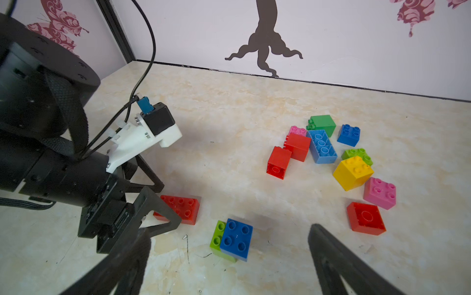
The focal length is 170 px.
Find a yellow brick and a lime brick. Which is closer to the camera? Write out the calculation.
Yellow brick: at (352, 173), depth ~ 25.1 cm
Lime brick: at (355, 152), depth ~ 29.3 cm
Compare the depths: 25.1 < 29.3
Closer to the camera: yellow brick
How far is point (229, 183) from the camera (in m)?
0.300
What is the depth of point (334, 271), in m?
0.078
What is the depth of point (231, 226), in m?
0.197
